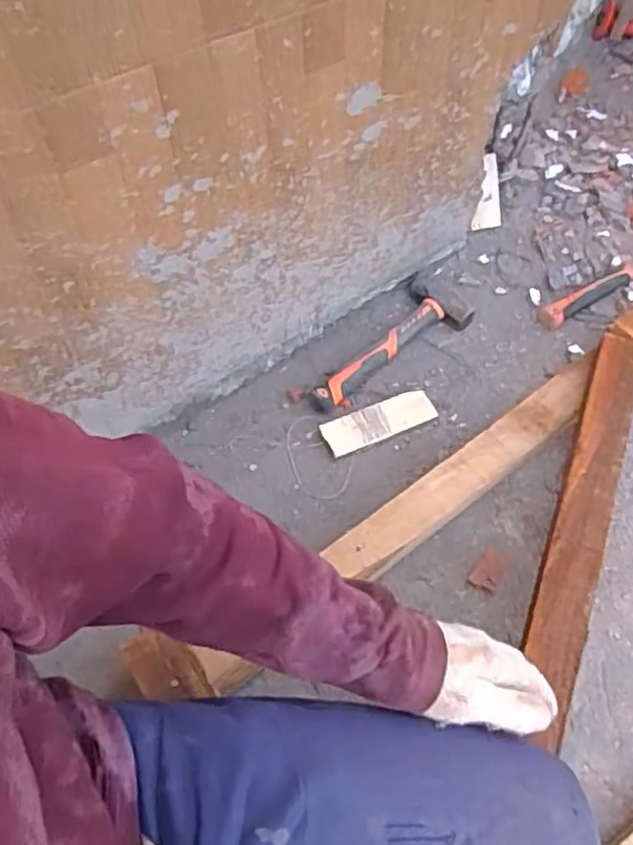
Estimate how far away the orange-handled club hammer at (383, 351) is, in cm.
98.7
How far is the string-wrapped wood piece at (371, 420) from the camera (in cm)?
92.4
